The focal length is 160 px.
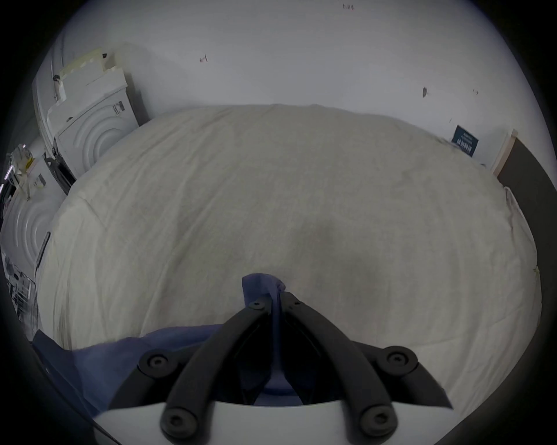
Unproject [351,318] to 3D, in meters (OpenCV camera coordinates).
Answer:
(0.065, 0.086, 0.123)

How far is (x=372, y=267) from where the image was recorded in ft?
0.491

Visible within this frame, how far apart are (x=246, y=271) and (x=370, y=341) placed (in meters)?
0.138

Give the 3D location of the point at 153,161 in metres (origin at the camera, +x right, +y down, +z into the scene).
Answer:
(-0.310, -0.152, 0.312)

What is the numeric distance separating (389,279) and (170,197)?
316 millimetres

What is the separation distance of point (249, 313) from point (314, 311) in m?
0.034

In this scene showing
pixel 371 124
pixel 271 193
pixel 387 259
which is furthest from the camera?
pixel 371 124

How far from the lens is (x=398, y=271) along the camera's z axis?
143 millimetres

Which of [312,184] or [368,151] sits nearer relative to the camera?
[312,184]

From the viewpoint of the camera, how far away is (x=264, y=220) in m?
0.191

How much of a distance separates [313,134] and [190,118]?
51.8cm

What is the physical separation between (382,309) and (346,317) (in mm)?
39

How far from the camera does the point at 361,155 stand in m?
0.277

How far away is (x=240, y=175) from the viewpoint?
24.5 centimetres

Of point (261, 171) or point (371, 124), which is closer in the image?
point (261, 171)

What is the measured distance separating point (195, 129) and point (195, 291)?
0.472m

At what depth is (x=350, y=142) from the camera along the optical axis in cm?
30.8

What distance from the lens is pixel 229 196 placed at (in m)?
0.218

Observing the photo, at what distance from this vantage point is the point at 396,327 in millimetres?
111

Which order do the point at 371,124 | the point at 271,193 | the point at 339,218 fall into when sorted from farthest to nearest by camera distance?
the point at 371,124 → the point at 271,193 → the point at 339,218

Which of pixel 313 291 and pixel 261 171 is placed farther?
pixel 261 171

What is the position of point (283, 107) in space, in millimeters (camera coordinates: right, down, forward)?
(16, -412, 496)

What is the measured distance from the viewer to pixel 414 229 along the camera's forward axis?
0.171m
